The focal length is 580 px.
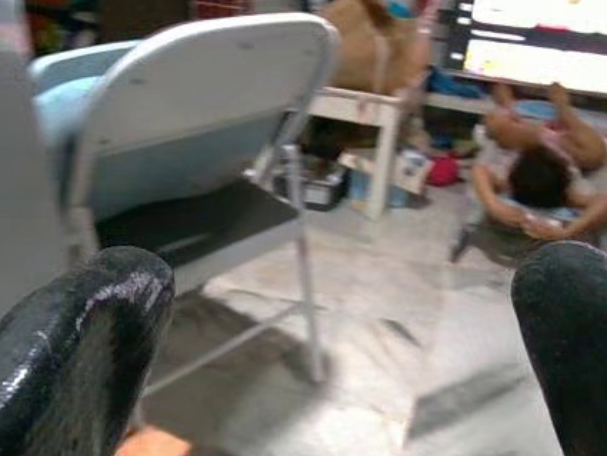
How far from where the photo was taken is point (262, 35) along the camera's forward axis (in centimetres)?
76.5

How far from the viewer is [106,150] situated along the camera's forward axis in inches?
28.28

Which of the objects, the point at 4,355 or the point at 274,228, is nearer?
the point at 4,355

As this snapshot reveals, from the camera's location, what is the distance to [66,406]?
6.4cm

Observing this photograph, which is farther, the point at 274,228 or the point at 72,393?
the point at 274,228

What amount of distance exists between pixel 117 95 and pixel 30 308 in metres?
0.63

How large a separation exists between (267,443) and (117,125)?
62.4 cm

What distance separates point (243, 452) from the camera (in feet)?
3.27

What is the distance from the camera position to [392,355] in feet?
4.12

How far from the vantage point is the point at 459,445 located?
3.453ft

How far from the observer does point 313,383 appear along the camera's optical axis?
1158mm

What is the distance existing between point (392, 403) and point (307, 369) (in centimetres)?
18.5

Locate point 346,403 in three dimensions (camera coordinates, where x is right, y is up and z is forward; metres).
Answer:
(0.083, -0.344, 1.119)

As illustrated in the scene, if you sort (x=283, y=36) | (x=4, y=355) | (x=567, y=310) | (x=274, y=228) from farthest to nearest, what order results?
(x=274, y=228), (x=283, y=36), (x=567, y=310), (x=4, y=355)

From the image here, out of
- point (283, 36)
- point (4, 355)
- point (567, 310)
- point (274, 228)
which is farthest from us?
point (274, 228)

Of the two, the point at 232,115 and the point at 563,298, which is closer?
the point at 563,298

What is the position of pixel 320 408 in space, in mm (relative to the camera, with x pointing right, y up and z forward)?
(32, -348, 1102)

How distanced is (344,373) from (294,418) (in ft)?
0.54

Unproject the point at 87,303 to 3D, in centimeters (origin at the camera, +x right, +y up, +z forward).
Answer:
(-2.7, -0.9, 7.0)

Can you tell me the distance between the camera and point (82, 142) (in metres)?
0.68

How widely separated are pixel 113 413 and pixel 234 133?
2.727 feet

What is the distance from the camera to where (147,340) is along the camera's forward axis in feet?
0.29

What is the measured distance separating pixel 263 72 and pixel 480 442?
767 mm
